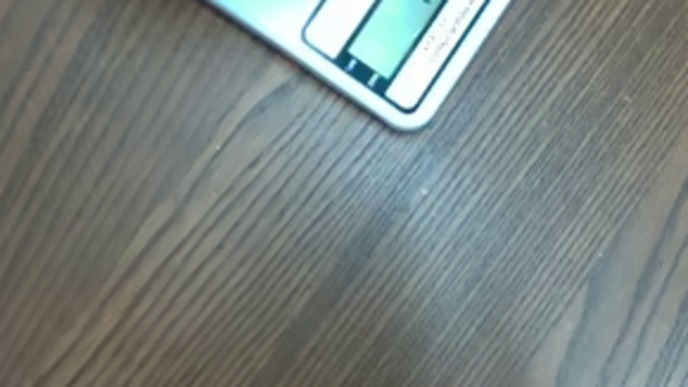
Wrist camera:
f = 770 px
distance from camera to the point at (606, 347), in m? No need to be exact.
0.32
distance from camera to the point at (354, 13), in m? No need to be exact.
0.31
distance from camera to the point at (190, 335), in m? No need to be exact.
0.33
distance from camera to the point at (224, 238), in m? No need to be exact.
0.33
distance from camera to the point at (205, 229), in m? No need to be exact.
0.33
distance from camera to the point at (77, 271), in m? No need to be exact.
0.33
